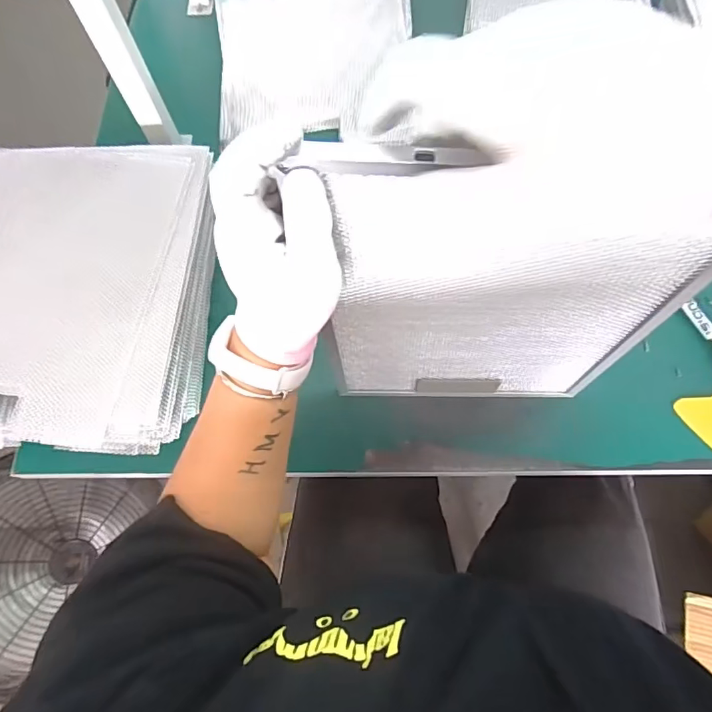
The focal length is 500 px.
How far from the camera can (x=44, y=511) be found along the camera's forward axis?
3.006 feet

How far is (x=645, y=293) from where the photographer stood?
338 millimetres

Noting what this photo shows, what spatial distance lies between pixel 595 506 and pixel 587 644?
1.397 ft

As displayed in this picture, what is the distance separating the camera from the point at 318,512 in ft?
2.270

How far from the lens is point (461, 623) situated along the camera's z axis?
28.2cm

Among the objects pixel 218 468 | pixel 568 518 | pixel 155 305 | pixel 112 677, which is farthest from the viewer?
pixel 568 518

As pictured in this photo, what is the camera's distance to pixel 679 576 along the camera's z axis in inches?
45.87

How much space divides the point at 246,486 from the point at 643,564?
1.863 ft

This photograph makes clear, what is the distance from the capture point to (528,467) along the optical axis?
50.7 centimetres

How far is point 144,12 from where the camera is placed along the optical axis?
828 millimetres

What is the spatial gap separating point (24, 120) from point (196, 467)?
243.5 centimetres

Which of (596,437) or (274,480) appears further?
(596,437)

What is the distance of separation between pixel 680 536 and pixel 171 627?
4.342ft

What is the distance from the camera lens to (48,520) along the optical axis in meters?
0.917

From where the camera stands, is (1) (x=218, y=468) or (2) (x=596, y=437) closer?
(1) (x=218, y=468)

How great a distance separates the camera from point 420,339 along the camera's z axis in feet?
1.413

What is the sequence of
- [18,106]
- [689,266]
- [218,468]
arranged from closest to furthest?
1. [689,266]
2. [218,468]
3. [18,106]

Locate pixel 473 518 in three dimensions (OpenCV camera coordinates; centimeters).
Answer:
(28.2, 39.3, 117.7)

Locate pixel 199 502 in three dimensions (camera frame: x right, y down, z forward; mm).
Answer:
(-113, 106, 358)

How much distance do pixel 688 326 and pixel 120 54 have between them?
2.272 ft

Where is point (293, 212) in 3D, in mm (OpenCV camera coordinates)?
(-32, -74, 264)

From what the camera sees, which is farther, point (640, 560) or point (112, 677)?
point (640, 560)

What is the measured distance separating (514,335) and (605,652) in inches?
9.34
